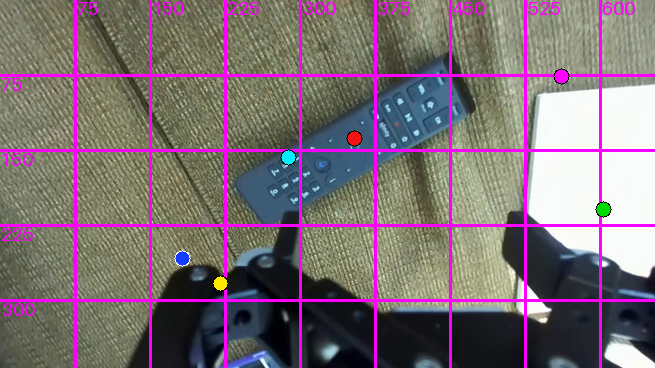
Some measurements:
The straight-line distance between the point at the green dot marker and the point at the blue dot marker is 0.35 m.
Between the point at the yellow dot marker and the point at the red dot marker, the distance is 0.18 m.
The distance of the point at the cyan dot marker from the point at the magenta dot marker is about 0.21 m.
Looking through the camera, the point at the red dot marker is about 0.27 m away.
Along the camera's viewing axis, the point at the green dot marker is 0.31 m out.
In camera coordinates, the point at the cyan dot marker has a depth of 0.27 m.
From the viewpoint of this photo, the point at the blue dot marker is 0.31 m away.
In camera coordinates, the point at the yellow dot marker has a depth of 0.11 m.
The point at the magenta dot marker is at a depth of 0.27 m.
